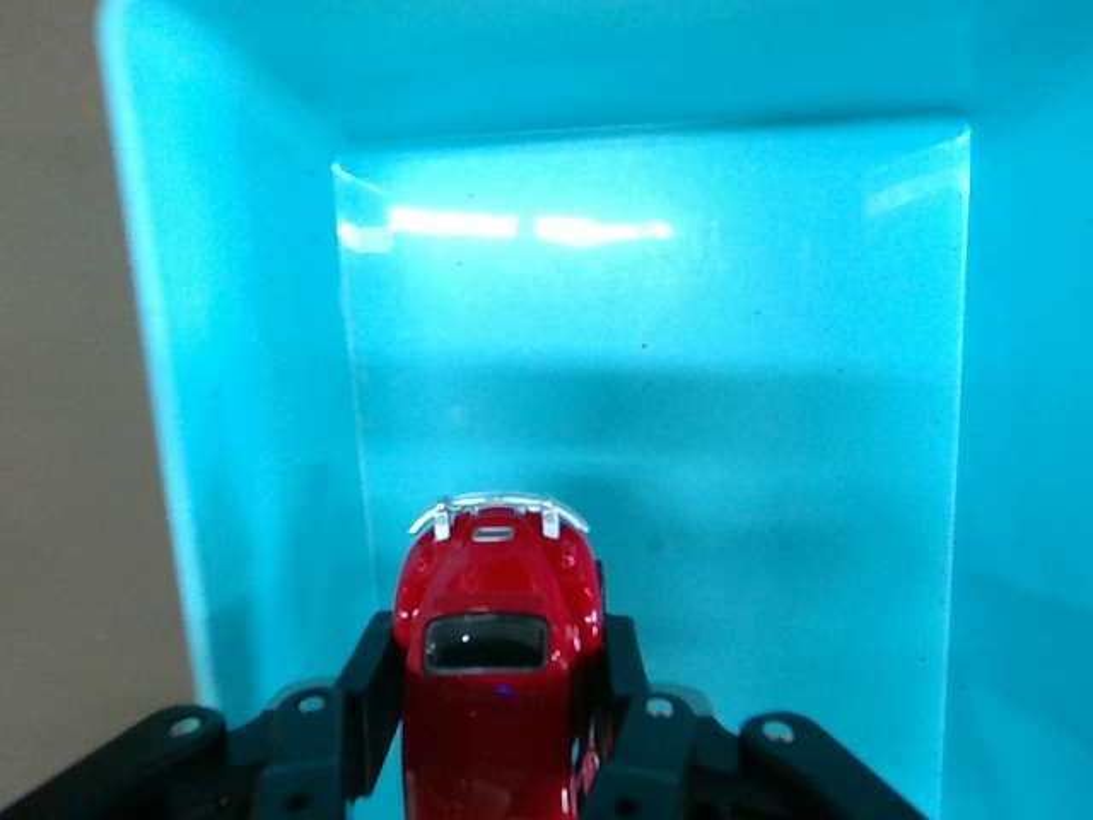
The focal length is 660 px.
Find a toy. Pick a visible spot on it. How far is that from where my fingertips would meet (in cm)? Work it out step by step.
Where the fingertips would meet: at (506, 653), depth ≈ 16.4 cm
Toy: at (497, 656), depth ≈ 12.2 cm
Ahead = object depth - fingertip depth = 12.2 - 16.4 = -4.2 cm
Right of the fingertips ≈ 0.1 cm
Down from the fingertips ≈ -1.5 cm
Distance = √(ahead² + right² + down²) = √((-4.2)² + 0.1² + (-1.5)²) = 4.5 cm
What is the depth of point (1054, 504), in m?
0.196
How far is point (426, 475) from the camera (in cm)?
24.6
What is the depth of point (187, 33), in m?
0.143
